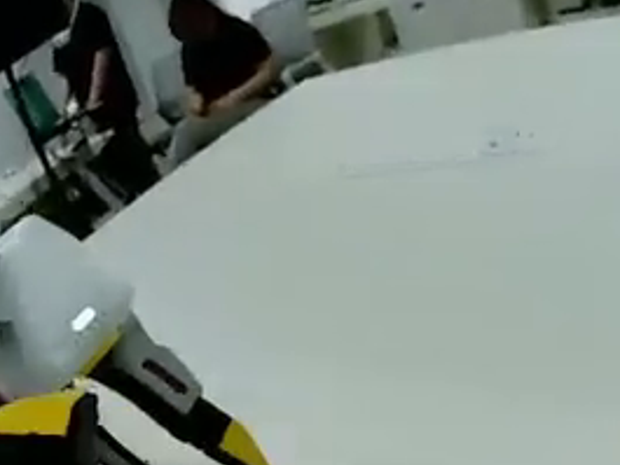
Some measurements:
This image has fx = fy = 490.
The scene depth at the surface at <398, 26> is 2.6m.
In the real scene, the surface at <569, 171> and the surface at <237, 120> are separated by 1.8m, point to point.
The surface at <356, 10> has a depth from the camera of 2.7m.
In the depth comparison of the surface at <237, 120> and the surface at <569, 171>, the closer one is the surface at <569, 171>.
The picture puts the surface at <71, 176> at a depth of 2.1m.
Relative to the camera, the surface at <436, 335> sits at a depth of 0.3m.
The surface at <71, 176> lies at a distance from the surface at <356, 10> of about 1.9m.
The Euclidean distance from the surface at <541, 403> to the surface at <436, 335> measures 0.1m.
